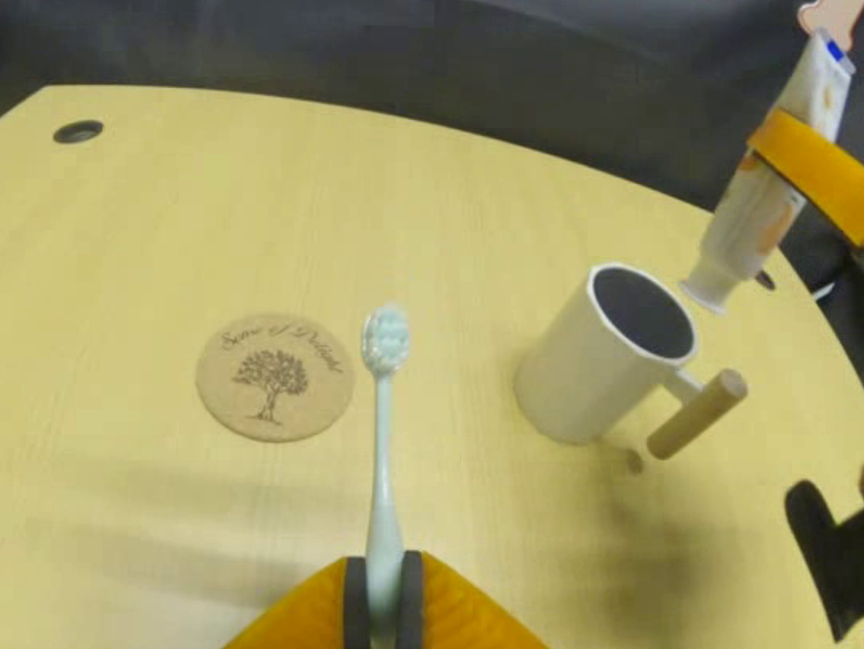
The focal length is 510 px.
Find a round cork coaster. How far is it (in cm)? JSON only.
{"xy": [273, 363], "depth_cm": 32.4}
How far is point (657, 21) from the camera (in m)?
0.553
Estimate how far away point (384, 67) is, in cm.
65.9
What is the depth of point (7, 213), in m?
0.363
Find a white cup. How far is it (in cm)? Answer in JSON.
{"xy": [614, 350], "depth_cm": 27.5}
